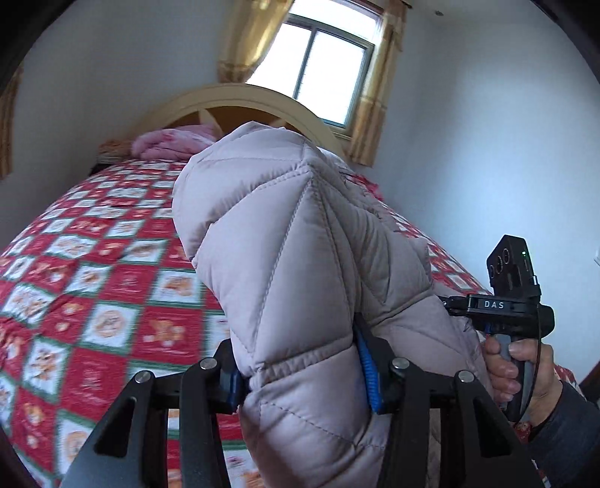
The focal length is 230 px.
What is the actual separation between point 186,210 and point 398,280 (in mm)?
138

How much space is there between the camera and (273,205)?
0.09 meters

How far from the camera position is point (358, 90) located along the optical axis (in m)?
1.57

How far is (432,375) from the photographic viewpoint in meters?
0.07

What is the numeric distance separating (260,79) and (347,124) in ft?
2.73

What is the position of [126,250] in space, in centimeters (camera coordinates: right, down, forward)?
(-35.4, -1.3, 36.6)

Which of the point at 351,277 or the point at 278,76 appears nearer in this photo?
the point at 351,277

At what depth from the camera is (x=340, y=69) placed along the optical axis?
147.7 cm

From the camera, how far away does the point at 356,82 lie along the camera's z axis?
1560 millimetres

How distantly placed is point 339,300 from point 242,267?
41mm

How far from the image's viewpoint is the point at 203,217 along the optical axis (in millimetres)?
105

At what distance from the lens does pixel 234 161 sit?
0.11m

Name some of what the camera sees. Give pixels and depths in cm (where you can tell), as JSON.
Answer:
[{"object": "pale puffer coat", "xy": [300, 233], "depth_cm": 8.9}, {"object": "red checked bedspread", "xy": [93, 285]}]

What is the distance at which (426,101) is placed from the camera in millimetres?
1598

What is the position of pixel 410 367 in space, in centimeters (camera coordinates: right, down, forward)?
(3.9, 4.0, 7.0)

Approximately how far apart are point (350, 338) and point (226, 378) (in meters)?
0.05

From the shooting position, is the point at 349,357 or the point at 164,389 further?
the point at 349,357

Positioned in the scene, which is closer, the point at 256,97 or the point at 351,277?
the point at 351,277
